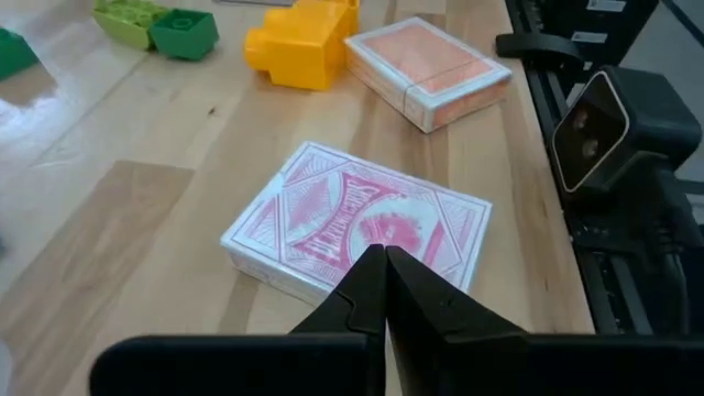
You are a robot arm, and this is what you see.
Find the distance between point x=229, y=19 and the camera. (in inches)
Approximately 11.8 in.

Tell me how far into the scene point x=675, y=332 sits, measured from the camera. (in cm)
Approximately 12.6 cm.

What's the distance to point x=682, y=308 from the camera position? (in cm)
Approximately 12.3 cm.

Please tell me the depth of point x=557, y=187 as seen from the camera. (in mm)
Approximately 186 mm.

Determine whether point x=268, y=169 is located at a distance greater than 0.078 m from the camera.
Yes.

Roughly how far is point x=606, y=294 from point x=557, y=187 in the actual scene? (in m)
Approximately 0.060 m.

